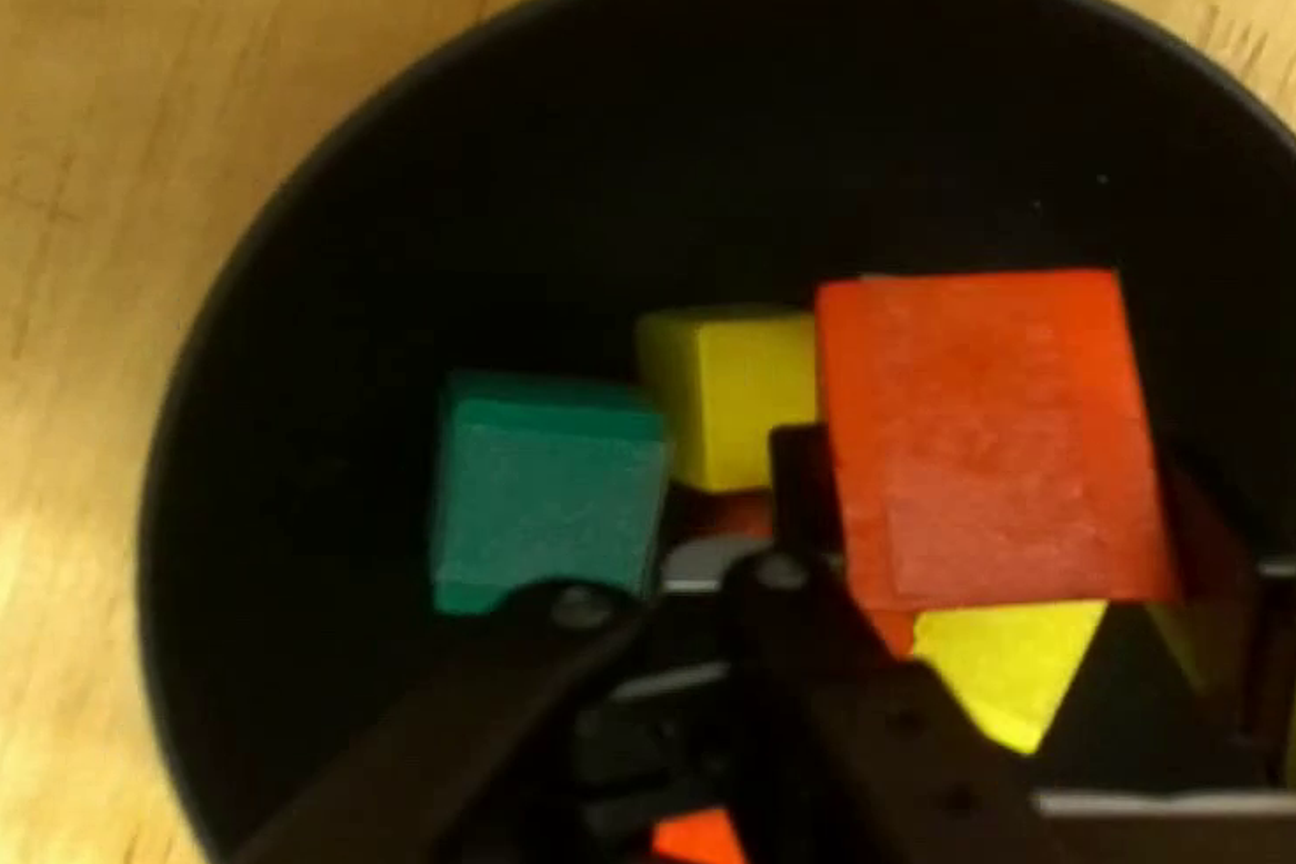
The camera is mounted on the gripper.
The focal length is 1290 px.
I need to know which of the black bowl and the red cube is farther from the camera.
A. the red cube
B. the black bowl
B. the black bowl
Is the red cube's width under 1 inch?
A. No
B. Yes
A. No
